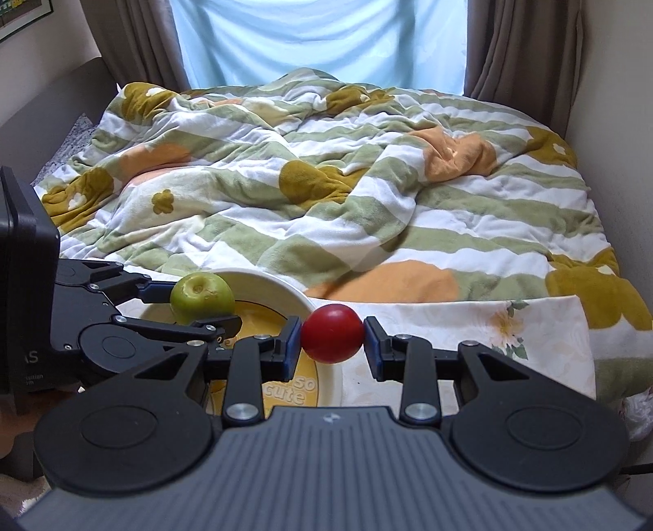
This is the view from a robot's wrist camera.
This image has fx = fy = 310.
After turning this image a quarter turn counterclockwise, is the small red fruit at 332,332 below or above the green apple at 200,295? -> Above
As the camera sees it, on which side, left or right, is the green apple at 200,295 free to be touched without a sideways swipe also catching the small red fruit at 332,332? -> Left
